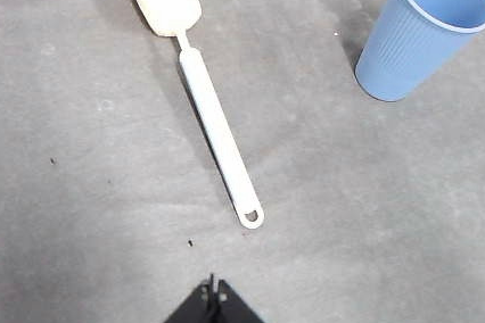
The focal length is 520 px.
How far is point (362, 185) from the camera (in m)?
0.445
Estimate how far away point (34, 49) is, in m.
0.442
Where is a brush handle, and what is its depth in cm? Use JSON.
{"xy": [233, 172], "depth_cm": 40.5}
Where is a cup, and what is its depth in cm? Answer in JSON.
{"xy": [438, 5], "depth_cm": 44.9}
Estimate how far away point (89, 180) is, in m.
0.395
